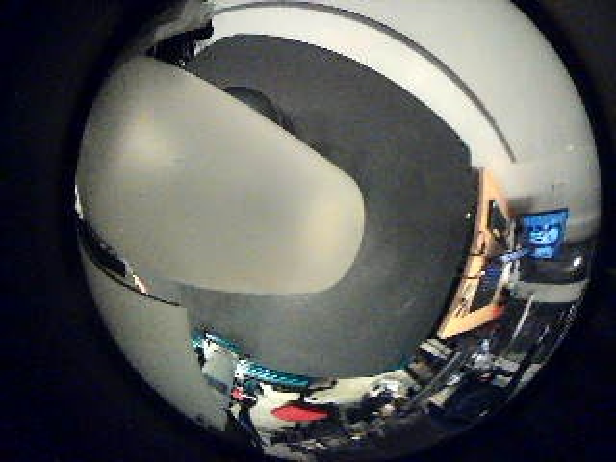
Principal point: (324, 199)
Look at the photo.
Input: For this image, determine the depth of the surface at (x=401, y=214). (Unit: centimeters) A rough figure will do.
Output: 31 cm
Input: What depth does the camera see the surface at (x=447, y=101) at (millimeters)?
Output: 354 mm
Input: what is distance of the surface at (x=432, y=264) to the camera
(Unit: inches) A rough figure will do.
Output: 12 in
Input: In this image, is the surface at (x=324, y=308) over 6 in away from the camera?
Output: yes
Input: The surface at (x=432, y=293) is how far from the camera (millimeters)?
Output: 284 mm
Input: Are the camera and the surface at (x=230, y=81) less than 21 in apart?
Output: yes
